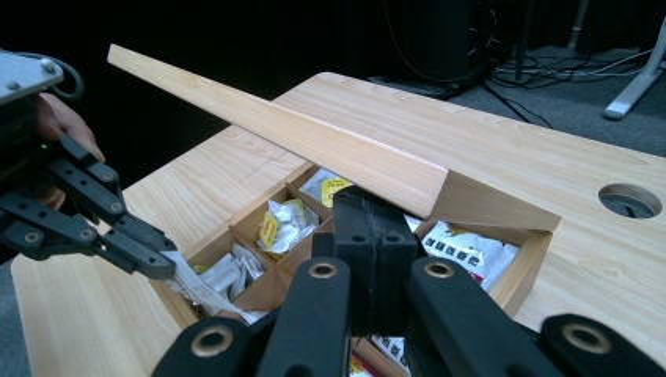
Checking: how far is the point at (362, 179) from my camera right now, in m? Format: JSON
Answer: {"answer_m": 0.087}
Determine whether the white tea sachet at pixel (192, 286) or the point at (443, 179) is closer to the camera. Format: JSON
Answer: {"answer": "point at (443, 179)"}
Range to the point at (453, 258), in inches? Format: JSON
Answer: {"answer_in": 9.9}
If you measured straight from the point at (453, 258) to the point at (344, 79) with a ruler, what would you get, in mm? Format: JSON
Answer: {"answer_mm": 490}
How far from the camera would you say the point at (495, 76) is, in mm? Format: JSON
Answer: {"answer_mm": 1834}
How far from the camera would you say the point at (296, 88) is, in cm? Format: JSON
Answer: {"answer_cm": 67.1}
